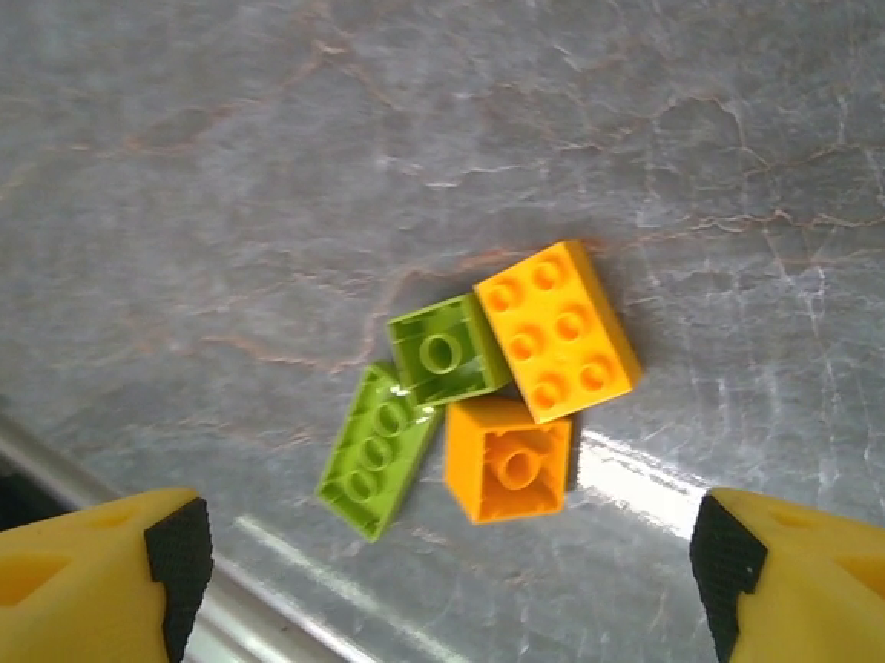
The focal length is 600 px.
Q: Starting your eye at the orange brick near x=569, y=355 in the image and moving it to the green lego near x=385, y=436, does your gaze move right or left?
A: Left.
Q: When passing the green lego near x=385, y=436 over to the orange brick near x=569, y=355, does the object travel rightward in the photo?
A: Yes.
